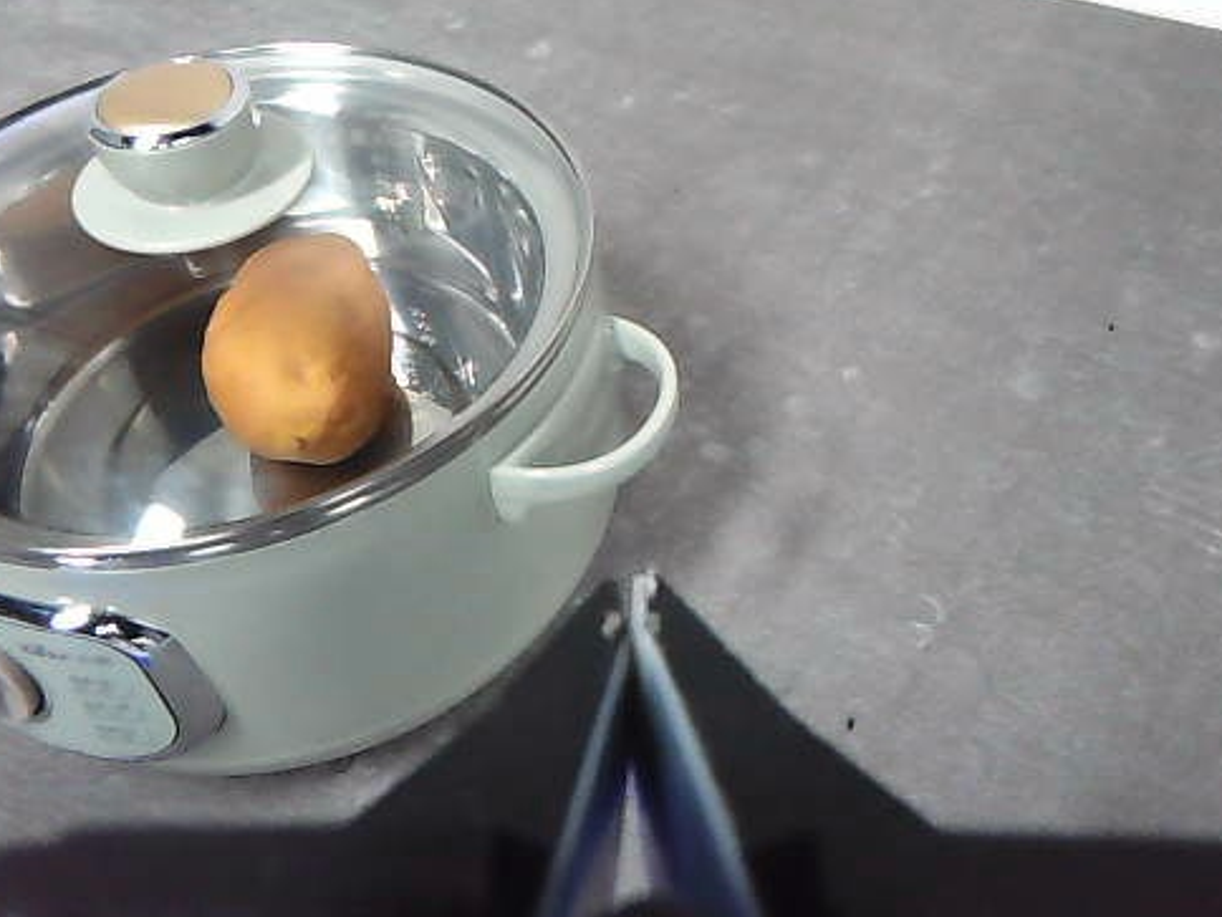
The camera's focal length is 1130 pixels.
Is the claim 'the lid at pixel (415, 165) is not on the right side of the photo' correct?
yes

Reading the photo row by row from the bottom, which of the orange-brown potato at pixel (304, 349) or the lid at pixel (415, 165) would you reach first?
the orange-brown potato

